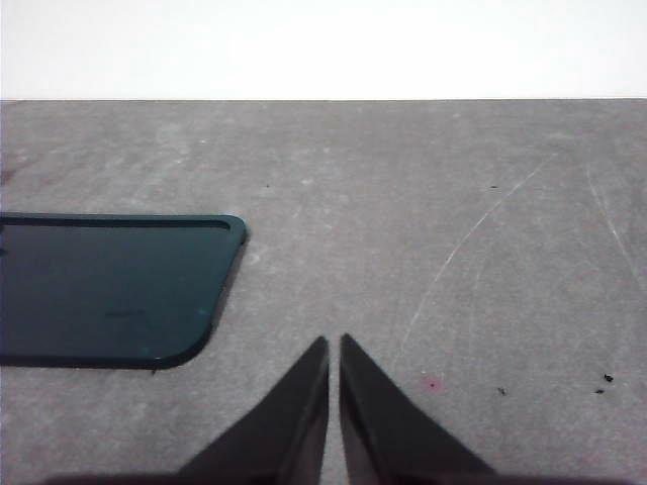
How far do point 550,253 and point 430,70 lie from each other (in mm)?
386

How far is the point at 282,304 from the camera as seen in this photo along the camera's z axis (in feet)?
1.005

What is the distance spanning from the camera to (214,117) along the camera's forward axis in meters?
0.616

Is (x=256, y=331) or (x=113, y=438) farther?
(x=256, y=331)

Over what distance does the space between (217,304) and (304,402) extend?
23.0cm

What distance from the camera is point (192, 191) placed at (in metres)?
0.443

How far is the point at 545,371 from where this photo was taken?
10.10 inches

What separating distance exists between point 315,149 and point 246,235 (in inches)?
7.38

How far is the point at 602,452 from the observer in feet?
0.707

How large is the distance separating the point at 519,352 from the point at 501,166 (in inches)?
10.31

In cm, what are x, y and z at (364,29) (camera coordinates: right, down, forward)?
(4.4, -28.6, 61.8)

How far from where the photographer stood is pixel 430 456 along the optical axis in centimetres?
7.0

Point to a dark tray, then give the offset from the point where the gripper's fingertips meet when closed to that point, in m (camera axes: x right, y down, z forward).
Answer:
(106, 288), offset (-0.158, 0.003, 0.196)

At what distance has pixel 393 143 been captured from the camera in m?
0.531

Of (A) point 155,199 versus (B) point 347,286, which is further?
(A) point 155,199

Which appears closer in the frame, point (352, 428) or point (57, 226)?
point (352, 428)

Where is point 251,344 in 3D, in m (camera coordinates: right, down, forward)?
(-0.049, 0.063, 0.277)

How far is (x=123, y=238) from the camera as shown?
1.214 feet
